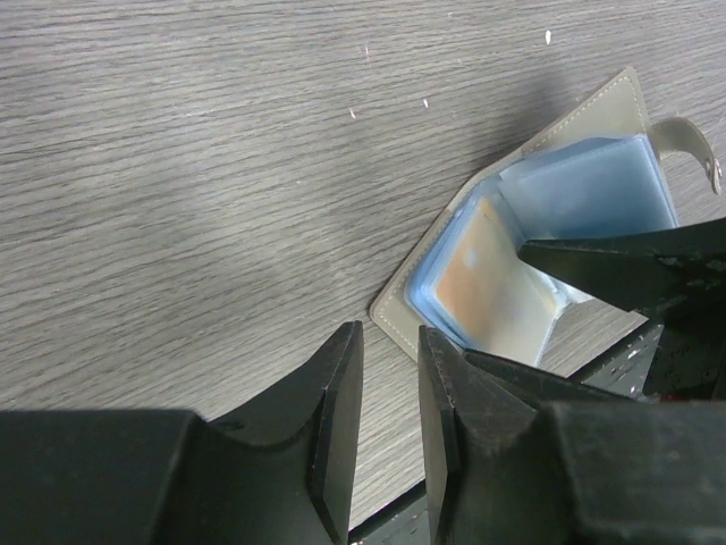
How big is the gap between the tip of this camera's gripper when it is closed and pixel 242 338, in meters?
0.06

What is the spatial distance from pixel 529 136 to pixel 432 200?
6.5 centimetres

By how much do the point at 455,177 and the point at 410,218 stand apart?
2.9 cm

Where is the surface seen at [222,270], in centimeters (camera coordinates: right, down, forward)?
(-4.7, -0.1, 16.8)

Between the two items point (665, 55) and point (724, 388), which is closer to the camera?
point (724, 388)

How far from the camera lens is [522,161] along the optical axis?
218 millimetres

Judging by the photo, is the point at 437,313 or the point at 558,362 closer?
the point at 437,313

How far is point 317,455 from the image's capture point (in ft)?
0.22

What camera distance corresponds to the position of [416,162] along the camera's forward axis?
0.20m

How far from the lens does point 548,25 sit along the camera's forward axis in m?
0.22

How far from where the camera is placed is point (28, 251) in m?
0.14

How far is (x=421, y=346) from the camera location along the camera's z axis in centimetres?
12.3

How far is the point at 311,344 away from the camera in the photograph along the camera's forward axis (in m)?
0.19

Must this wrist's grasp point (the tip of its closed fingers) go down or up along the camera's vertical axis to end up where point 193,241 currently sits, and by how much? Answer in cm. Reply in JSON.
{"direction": "up", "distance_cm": 2.9}

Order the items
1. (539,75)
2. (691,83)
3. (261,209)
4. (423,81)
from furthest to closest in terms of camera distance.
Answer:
(691,83)
(539,75)
(423,81)
(261,209)

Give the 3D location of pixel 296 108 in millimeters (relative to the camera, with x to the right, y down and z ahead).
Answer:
(-22, -56, 170)

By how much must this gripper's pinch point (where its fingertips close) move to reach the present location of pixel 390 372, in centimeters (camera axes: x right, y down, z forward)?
(0.5, 2.5, 6.6)

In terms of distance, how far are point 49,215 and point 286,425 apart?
10.7 centimetres

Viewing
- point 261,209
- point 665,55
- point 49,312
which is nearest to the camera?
point 49,312

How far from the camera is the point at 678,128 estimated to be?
0.24 meters

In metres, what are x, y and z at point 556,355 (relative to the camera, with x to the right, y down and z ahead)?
(0.113, 0.049, 0.279)

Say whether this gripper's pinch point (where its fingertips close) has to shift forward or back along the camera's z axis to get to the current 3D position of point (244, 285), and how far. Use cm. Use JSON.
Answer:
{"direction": "forward", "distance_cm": 2.4}

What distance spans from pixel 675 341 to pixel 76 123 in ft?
0.79

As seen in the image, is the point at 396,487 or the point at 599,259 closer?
the point at 599,259

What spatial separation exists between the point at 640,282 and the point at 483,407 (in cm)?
15.7

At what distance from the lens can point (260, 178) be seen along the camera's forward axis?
169mm
